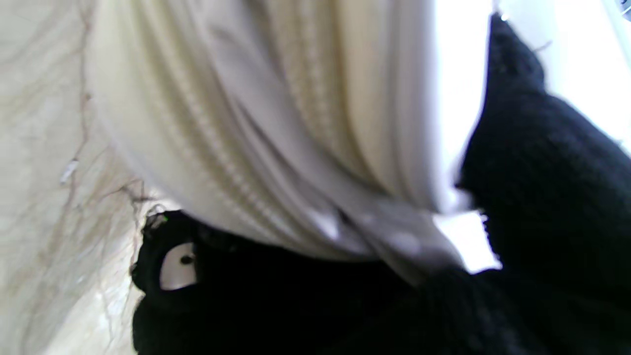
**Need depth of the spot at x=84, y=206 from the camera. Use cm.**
about 14.0 centimetres

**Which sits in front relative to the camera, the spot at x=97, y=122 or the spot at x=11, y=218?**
the spot at x=11, y=218

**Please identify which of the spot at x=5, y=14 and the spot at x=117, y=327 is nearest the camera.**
the spot at x=5, y=14

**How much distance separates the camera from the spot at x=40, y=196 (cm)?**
about 11.4 centimetres

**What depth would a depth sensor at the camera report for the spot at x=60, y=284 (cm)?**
about 14.2 centimetres

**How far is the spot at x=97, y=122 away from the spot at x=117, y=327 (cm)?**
about 18.4 centimetres

